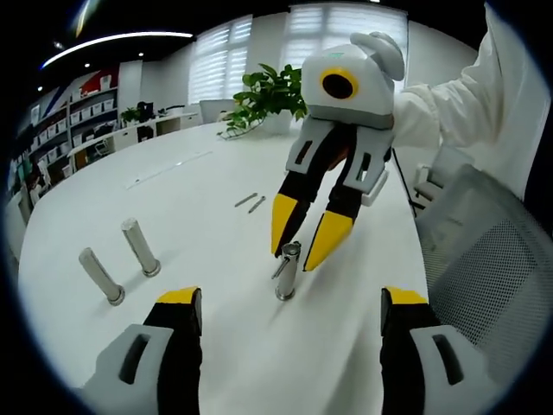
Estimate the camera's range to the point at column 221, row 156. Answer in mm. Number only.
482
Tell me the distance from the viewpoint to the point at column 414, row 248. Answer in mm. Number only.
236
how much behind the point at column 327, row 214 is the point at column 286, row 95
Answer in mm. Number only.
555
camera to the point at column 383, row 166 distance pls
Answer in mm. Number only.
124
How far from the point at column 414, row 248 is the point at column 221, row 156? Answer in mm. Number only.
508
